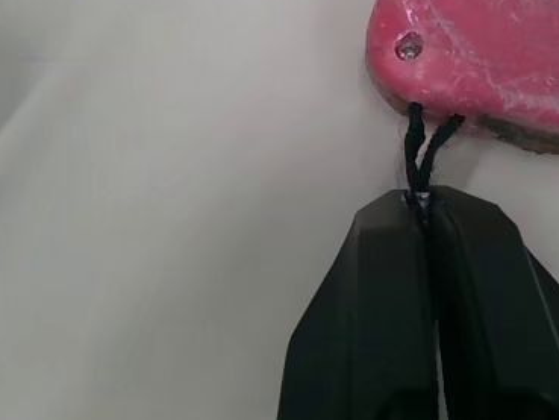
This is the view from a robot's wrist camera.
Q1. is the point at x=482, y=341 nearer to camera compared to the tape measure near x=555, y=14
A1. yes

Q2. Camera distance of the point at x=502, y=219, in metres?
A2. 0.077 metres

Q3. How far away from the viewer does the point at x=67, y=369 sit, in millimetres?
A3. 116 millimetres

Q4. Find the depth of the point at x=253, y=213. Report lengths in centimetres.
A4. 11.6 centimetres

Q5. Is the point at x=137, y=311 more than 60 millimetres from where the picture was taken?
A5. yes

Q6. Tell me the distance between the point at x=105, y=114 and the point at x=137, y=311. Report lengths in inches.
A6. 1.6 inches

